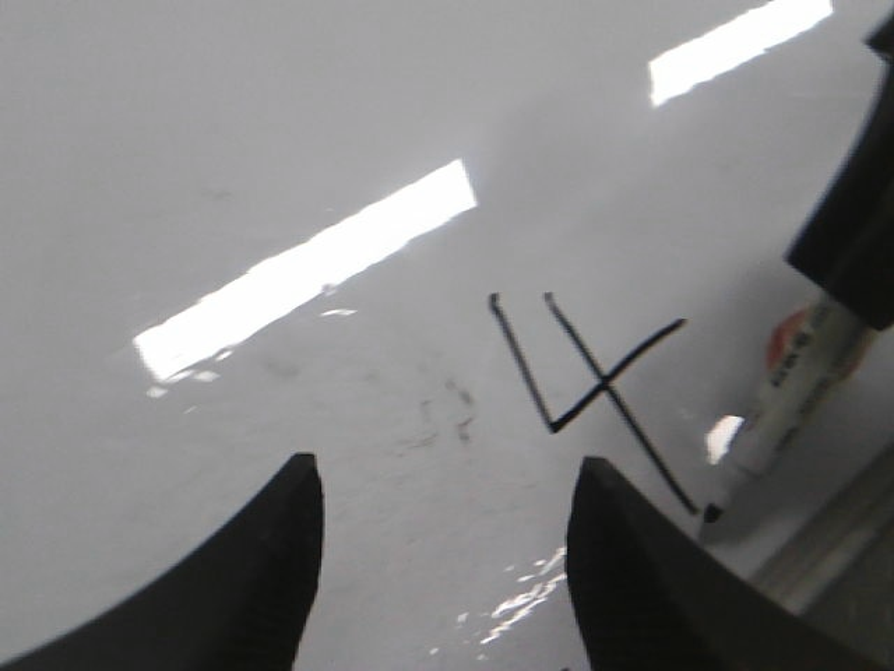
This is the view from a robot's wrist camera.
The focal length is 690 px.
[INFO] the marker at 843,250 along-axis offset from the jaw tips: 8.5 cm
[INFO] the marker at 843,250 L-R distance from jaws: Right 11.0 cm
